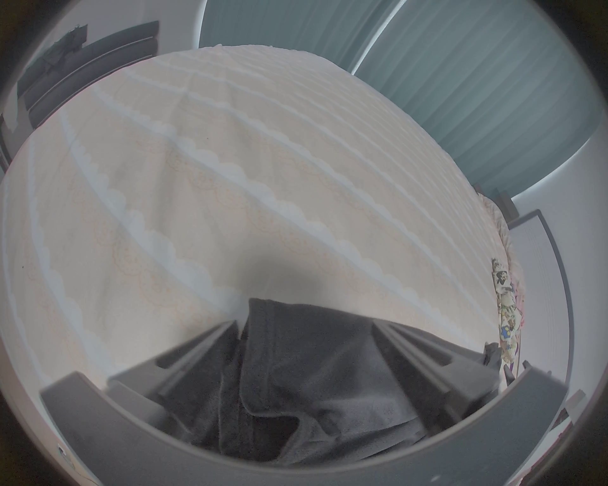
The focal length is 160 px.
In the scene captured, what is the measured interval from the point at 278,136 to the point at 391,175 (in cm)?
17.7

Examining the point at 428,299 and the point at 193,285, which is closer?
the point at 193,285

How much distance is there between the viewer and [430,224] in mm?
223

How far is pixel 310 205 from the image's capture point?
0.459ft

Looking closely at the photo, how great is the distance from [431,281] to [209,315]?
0.234 meters

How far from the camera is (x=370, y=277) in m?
0.136

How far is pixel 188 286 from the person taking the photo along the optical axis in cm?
8.3

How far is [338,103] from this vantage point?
0.283 meters

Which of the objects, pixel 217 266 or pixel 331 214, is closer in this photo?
pixel 217 266

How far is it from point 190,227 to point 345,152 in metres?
0.200

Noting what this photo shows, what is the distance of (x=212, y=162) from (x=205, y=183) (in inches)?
0.94

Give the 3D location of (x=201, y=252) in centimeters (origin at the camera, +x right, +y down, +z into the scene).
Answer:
(-6.4, 0.6, 9.3)

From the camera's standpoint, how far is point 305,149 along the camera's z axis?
16.9 centimetres

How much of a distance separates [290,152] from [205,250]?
127 mm

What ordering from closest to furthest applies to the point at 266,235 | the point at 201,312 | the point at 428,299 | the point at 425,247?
1. the point at 201,312
2. the point at 266,235
3. the point at 428,299
4. the point at 425,247

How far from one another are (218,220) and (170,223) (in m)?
0.033

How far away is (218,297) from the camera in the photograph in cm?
8.8

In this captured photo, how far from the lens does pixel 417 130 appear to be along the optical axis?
0.557 m

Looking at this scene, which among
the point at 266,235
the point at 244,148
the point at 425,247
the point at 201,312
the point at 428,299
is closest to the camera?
the point at 201,312

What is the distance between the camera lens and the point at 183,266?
0.086m

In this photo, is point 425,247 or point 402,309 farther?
point 425,247

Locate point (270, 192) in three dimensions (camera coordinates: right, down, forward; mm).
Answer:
(-26, -41, 130)

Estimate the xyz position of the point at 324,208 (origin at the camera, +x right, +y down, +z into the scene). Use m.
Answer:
(0.019, -0.031, 0.145)
